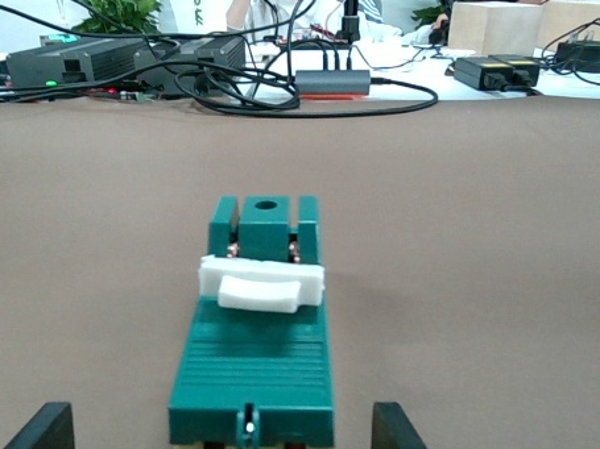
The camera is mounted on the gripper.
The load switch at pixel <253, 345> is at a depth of 15 centimeters.
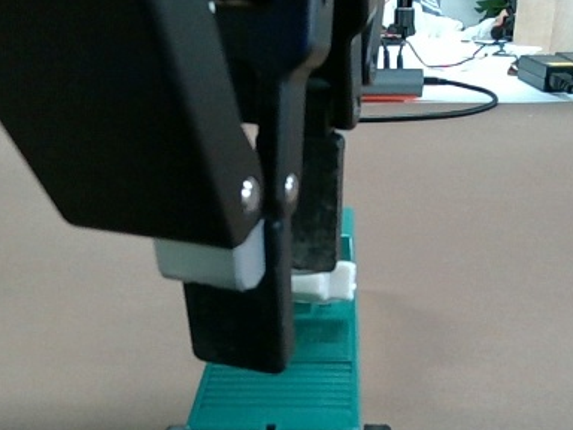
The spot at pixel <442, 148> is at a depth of 46 centimeters.
